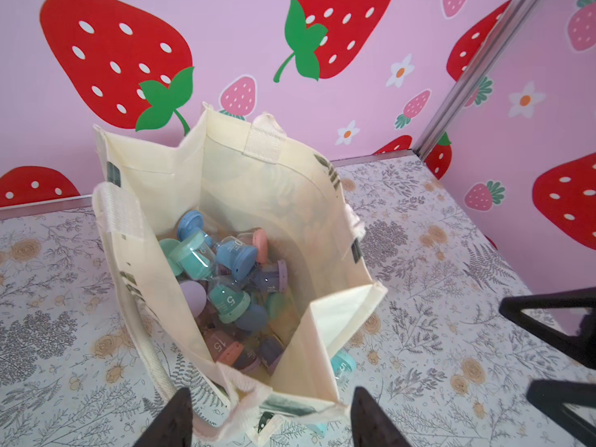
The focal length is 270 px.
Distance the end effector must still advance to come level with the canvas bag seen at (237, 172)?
about 25.4 cm
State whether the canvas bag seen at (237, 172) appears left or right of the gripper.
left
